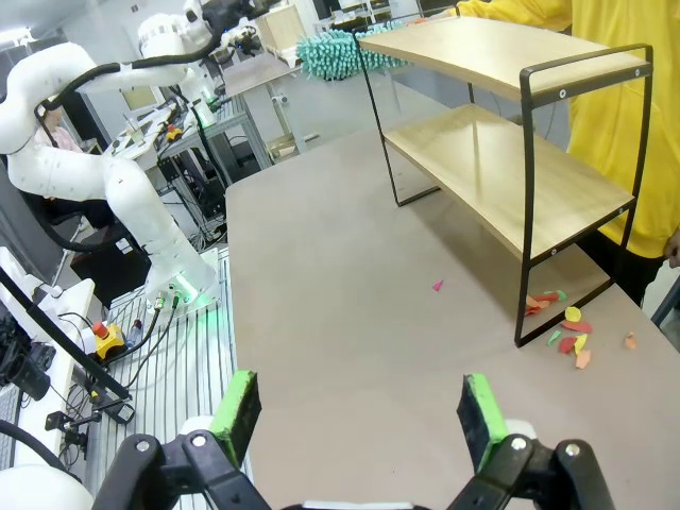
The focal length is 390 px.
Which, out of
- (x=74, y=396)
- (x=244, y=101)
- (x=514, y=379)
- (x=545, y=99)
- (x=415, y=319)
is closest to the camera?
(x=545, y=99)

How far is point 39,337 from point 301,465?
3.646 feet

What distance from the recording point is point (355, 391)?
1.694 feet

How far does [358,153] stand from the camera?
1029mm

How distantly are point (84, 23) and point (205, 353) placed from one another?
326.1 centimetres

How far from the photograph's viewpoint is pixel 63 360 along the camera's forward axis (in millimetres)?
949

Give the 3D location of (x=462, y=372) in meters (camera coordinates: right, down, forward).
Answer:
(0.167, 0.135, 0.464)

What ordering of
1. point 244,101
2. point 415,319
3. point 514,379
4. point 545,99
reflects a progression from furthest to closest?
1. point 244,101
2. point 415,319
3. point 514,379
4. point 545,99

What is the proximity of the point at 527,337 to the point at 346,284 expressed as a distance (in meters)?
0.327

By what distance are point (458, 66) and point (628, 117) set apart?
0.830 ft

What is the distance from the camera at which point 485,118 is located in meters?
0.566

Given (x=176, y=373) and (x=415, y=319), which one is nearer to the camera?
(x=415, y=319)

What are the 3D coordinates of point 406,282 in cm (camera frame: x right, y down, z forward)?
(12.1, 2.4, 62.0)

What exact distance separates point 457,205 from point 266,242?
44.5cm

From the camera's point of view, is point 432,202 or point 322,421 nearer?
point 322,421

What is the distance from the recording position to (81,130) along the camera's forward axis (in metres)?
2.248

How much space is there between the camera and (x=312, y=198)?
956mm

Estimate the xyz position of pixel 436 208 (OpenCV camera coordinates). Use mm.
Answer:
(199, -111, 717)

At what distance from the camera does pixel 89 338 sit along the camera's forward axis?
1.033m

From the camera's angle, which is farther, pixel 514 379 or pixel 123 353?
pixel 123 353

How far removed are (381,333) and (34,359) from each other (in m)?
1.087

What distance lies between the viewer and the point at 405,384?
490 millimetres

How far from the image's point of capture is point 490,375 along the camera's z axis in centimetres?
44.3
